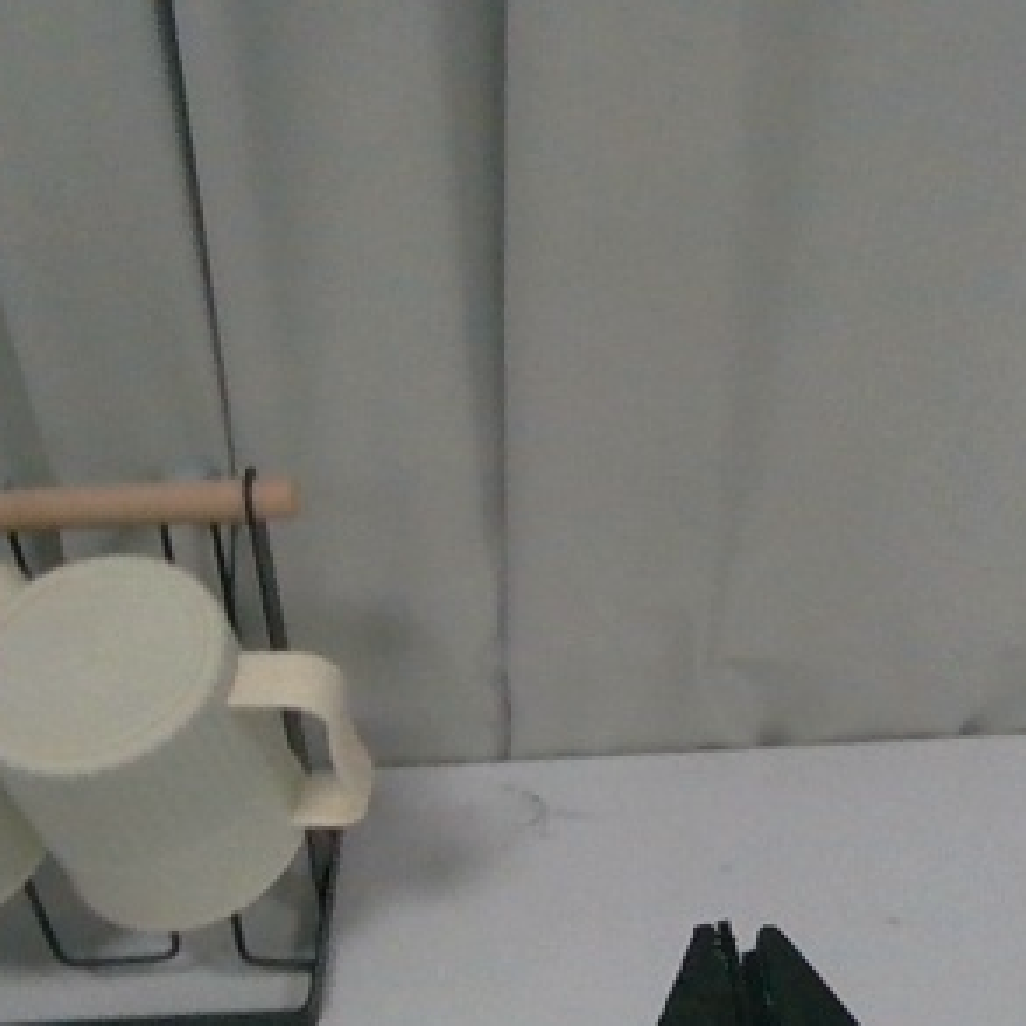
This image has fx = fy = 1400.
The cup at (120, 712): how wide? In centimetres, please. Probably around 8.1 cm.
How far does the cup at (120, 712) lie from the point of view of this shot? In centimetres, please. 37.8 cm, roughly.
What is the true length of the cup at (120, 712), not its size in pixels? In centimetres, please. Probably 11.8 cm.
